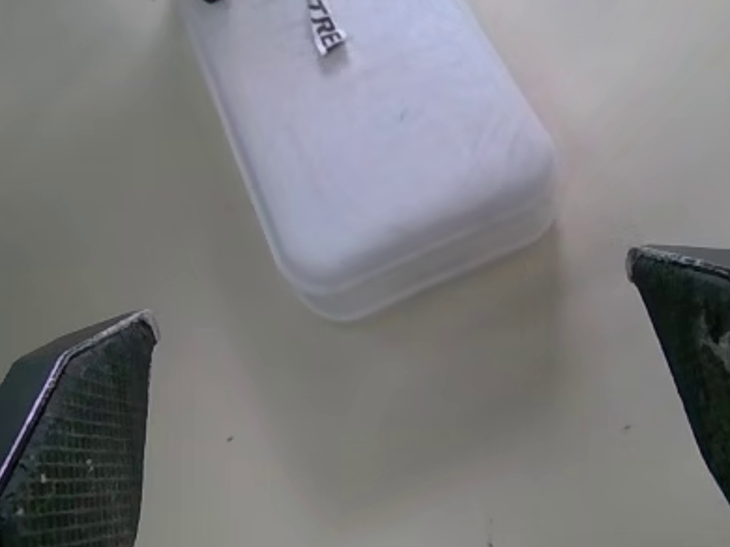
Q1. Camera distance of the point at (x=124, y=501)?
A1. ~0.084 m

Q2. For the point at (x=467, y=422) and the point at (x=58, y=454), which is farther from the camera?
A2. the point at (x=467, y=422)

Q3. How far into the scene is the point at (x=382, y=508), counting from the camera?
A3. ~0.199 m

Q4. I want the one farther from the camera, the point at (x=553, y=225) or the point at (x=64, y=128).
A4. the point at (x=64, y=128)

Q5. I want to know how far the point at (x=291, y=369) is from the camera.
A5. ~0.218 m

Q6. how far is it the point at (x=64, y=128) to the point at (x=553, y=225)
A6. ~0.182 m

